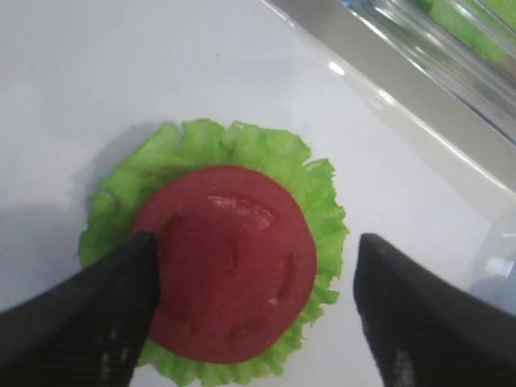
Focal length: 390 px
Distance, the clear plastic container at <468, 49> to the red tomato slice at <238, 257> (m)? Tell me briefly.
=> They're about 0.141 m apart.
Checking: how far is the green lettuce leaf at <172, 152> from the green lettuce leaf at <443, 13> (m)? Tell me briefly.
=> The distance is about 0.131 m.
